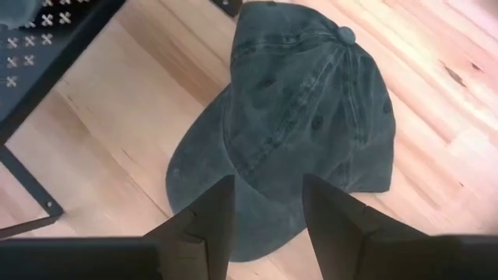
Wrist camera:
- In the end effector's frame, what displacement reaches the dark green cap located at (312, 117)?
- 3.8 centimetres to the right, 0.6 centimetres up, 8.9 centimetres forward
